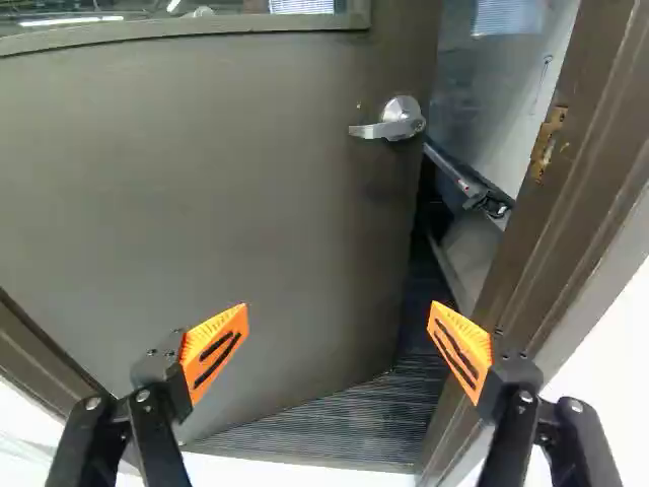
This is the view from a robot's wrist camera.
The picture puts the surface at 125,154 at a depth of 38.0 centimetres.
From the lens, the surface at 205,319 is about 59.2 centimetres away.
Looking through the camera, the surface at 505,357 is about 12.0 centimetres away.
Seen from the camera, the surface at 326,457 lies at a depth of 82.1 centimetres.
